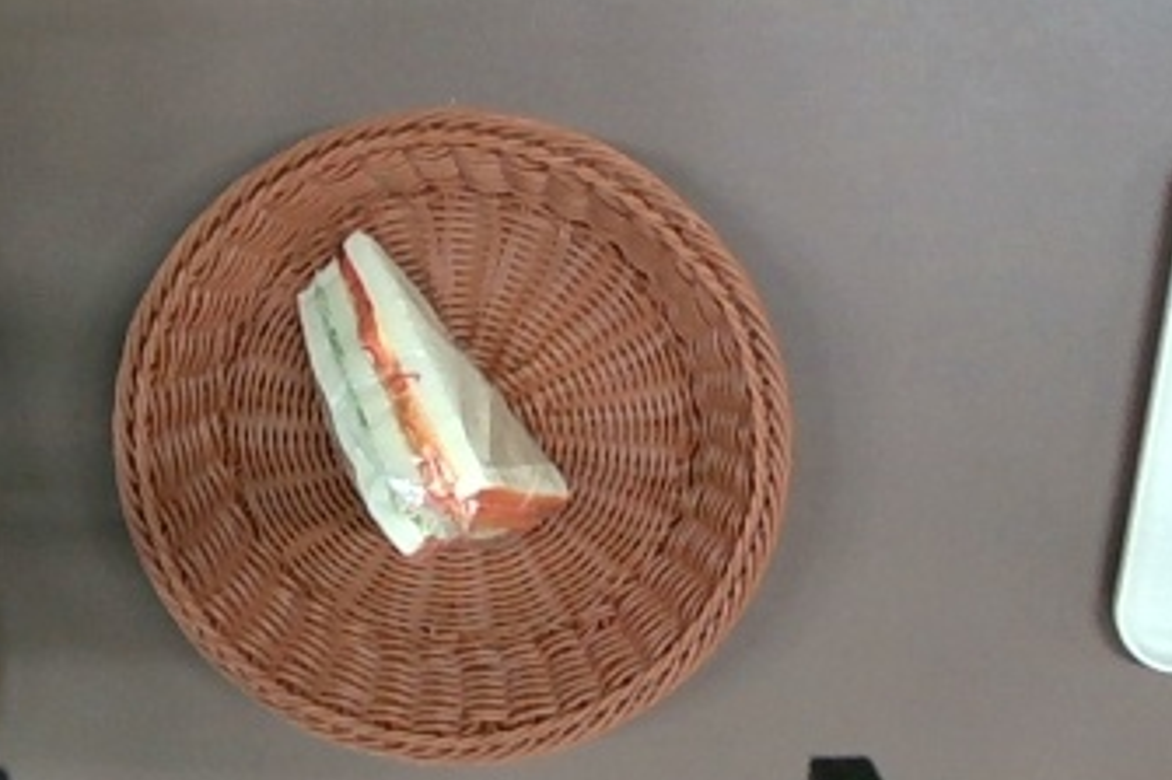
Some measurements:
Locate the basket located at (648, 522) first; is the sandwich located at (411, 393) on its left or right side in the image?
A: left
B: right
A
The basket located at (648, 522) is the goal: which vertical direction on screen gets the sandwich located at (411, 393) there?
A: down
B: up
A
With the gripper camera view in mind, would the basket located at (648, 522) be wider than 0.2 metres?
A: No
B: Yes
B
